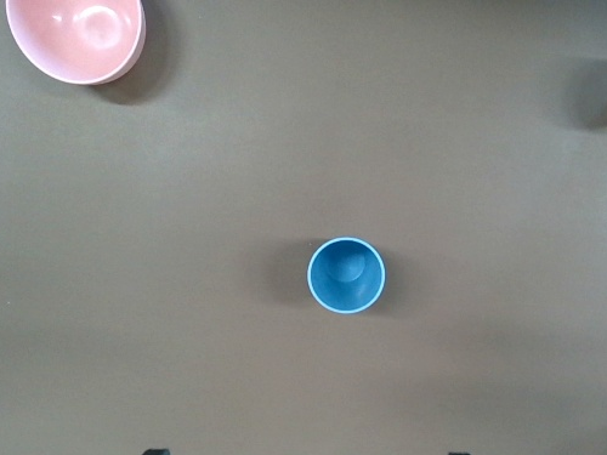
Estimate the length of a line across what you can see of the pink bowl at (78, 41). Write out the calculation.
True size ~ 12.7 cm
Opposite edges: (16, 42), (143, 42)
Size in pixels = 143 - 16 = 127 px
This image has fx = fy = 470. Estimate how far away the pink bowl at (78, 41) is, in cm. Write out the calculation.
Depth = focal length * true size / size in pixels = 470 * 12.7 / 127 = 47.0 cm
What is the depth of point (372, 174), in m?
0.561
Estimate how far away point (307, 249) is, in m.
0.579
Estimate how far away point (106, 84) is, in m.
0.537
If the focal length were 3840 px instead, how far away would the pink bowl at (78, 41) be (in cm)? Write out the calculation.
Depth = focal length * true size / size in pixels = 3840 * 12.7 / 127 = 384.0 cm
